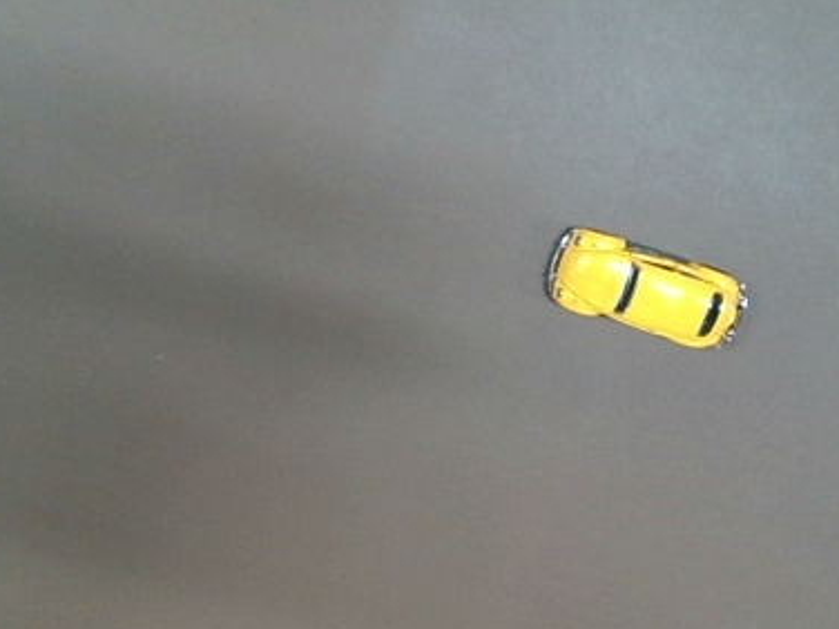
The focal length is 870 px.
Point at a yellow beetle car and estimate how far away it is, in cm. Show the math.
Pixel: (670, 297)
Endpoints: (549, 260), (740, 317)
Apparent size = √((740 − 549)² + (317 − 260)²) = 199 px
Real size ≈ 11.2 cm
Distance from the camera = focal length × real size ÷ apparent size = 870 × 11.2 ÷ 199 = 49.0 cm
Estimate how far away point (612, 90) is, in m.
0.470
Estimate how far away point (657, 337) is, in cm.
51.3
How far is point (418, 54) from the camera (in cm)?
47.0
